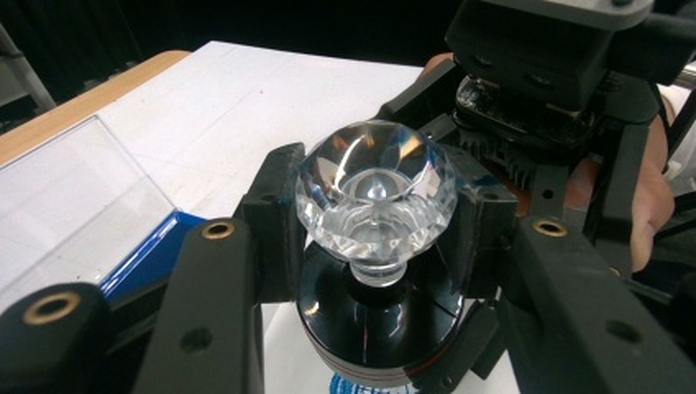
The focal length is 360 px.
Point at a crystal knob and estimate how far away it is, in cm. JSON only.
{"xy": [375, 187], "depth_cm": 8.5}
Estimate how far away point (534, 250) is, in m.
0.07
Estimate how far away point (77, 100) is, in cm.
47.2
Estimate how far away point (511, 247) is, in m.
0.08
